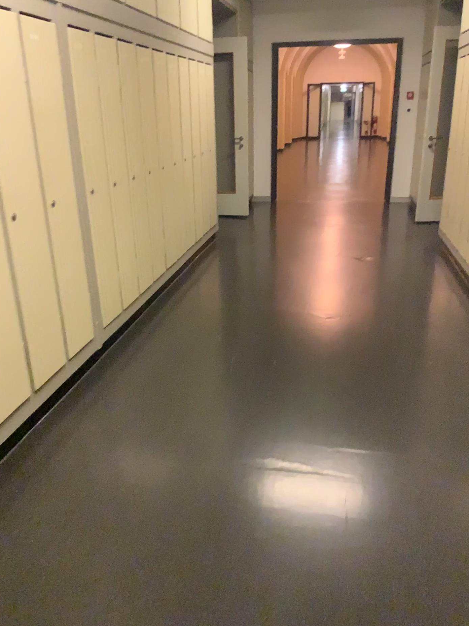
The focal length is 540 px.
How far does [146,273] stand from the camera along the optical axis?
12.6 feet

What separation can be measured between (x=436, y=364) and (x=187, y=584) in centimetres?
195

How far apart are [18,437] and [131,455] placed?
1.70 ft

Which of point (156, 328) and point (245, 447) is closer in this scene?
point (245, 447)

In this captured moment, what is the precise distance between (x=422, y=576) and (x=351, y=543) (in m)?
0.24

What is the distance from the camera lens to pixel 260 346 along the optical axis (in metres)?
3.29

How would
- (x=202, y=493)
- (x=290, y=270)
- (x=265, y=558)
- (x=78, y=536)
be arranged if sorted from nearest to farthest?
(x=265, y=558), (x=78, y=536), (x=202, y=493), (x=290, y=270)

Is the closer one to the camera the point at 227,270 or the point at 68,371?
the point at 68,371

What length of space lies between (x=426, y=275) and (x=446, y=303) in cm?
70

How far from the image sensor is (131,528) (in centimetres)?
190

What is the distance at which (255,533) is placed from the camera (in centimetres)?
187

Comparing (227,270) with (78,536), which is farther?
(227,270)

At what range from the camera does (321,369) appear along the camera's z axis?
118 inches

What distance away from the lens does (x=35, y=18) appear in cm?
230

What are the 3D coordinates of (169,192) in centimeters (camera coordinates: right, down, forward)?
(-51, -95, 425)

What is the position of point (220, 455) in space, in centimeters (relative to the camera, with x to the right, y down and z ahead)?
(-6, 60, 230)

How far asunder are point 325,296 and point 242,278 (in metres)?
0.81

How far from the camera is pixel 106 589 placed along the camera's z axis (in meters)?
1.67

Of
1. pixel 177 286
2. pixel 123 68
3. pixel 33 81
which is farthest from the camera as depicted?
pixel 177 286

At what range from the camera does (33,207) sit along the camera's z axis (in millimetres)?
2332

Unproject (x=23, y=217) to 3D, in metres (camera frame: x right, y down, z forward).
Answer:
(-0.89, -0.40, 2.26)

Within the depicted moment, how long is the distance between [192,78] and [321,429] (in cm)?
357

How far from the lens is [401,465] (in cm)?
220
